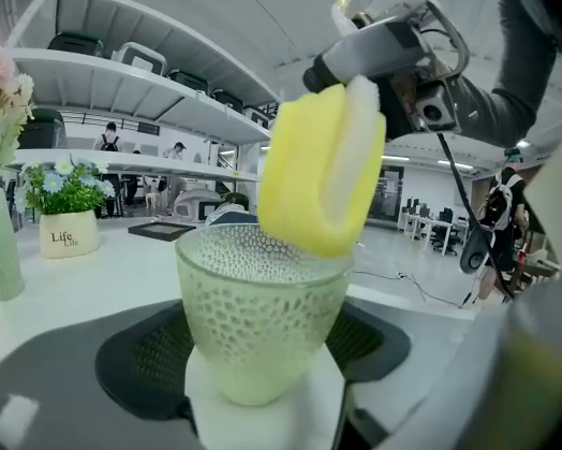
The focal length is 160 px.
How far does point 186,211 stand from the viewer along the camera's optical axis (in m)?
1.037

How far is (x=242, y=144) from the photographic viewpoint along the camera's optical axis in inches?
67.95

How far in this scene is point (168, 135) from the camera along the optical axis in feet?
15.333

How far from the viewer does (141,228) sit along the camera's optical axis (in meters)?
0.347

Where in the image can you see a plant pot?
[67, 237]

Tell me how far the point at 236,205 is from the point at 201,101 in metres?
0.834

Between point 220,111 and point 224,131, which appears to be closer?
point 220,111

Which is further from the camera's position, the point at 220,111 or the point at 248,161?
the point at 248,161

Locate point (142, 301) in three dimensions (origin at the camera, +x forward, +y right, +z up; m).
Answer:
(0.130, -0.149, -0.085)

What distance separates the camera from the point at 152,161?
586 millimetres

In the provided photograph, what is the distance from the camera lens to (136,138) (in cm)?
375.6

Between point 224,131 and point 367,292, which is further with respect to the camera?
point 224,131

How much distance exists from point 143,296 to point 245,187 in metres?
1.854

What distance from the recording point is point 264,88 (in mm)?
1177

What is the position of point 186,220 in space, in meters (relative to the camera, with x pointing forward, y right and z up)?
(1.046, -0.681, 0.029)

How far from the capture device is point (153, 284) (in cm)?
16.4

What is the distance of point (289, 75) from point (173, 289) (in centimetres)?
294.4

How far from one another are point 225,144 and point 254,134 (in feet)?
1.615

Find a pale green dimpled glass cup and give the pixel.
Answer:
(261, 315)
